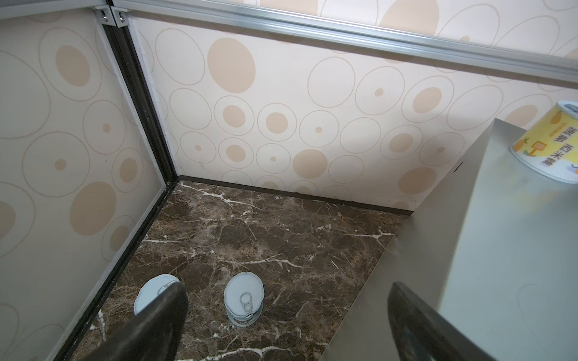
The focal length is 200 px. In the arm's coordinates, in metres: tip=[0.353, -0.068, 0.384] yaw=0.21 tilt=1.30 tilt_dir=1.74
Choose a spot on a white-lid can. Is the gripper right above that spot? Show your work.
White-lid can: at (243, 290)
Where the gripper would land: below the image
Error right in the image ~ -0.034 m
Error up in the image ~ 0.120 m
Image right, in the arm's axes = (cos(yaw), sin(yaw)) = (cos(0.21), sin(0.21)) = (0.978, 0.208)
Image up, in the arm's axes = (-sin(yaw), cos(yaw)) = (-0.208, 0.978)
Move = error right * image right + error up * image up = -0.034 * (0.978, 0.208) + 0.120 * (-0.208, 0.978) = (-0.058, 0.110) m
Target = tip + move = (0.353, -0.068) + (-0.058, 0.110) = (0.295, 0.042) m
Distance to move = sqrt((-0.058)**2 + 0.110**2) = 0.124 m
Lined up (within 0.02 m)? 0.124 >= 0.02, so no
